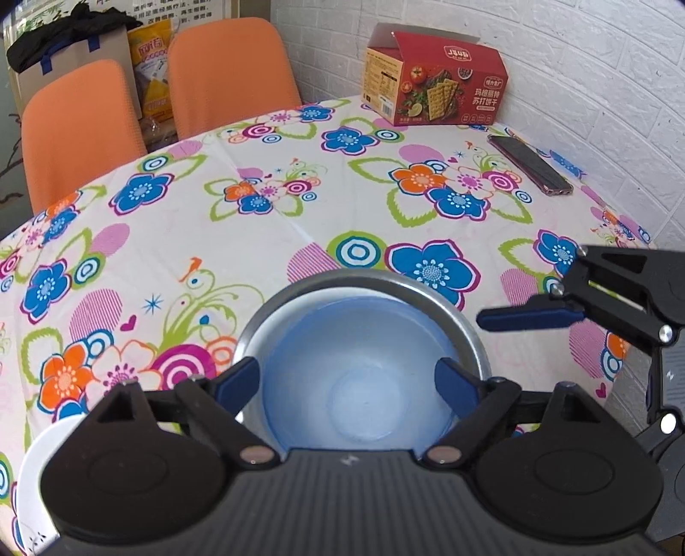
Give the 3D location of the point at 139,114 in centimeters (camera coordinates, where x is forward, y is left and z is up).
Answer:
(77.8, 71.6, 56.7)

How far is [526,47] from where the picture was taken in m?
0.389

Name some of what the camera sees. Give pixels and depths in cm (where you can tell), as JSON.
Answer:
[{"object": "white plate", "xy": [34, 466]}, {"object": "translucent blue bowl", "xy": [364, 372], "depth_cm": 16.1}, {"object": "flowered tabletop", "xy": [257, 223], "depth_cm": 29.2}, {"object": "red cracker box", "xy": [433, 81], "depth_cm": 40.6}, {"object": "white brick wall", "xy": [557, 51], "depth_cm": 34.8}, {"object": "dark phone", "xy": [531, 165], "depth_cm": 41.5}]

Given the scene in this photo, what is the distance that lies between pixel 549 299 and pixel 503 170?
0.345 metres

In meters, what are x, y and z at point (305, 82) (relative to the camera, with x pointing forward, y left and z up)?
(0.992, 0.177, 0.737)

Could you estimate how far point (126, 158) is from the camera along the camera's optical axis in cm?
60.1

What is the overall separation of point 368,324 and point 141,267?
224mm

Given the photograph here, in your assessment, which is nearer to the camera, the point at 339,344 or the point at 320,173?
the point at 339,344

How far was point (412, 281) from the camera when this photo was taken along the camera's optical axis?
20.2 cm

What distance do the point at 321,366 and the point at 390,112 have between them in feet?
1.402

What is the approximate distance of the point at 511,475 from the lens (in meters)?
0.049

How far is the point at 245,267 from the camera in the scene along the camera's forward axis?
0.258m

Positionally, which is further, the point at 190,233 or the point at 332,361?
the point at 190,233

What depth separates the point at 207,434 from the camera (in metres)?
0.067

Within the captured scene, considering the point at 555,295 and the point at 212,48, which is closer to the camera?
the point at 555,295

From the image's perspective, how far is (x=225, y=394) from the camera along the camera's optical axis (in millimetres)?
99

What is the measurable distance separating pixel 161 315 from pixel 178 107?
72.0cm

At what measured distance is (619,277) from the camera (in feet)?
0.364
